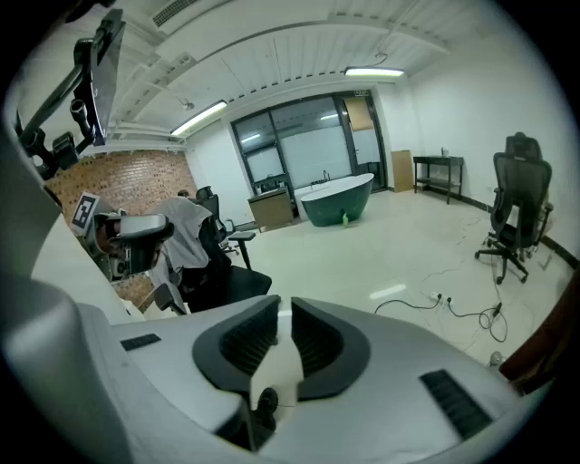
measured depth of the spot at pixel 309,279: 126.0cm.
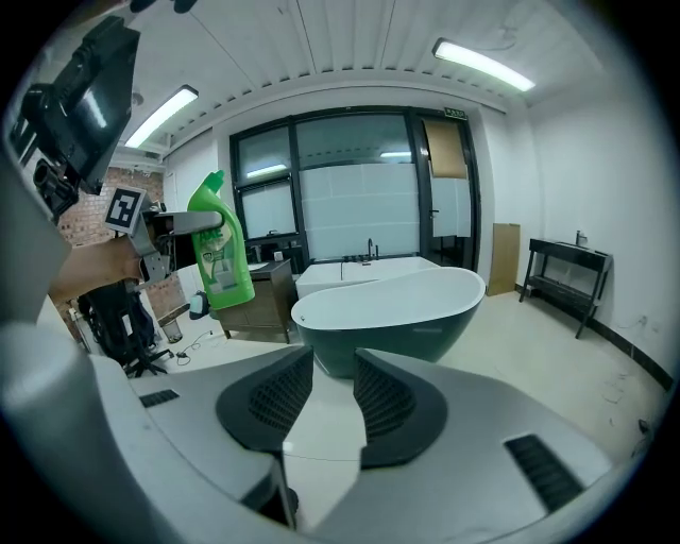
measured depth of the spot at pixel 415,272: 122.4cm.
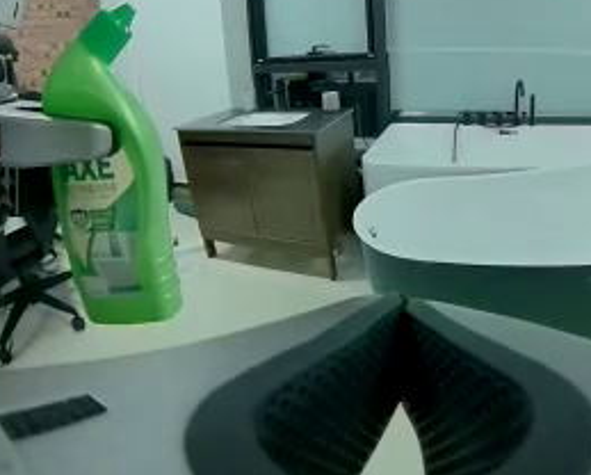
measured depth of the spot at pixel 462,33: 155.3cm.
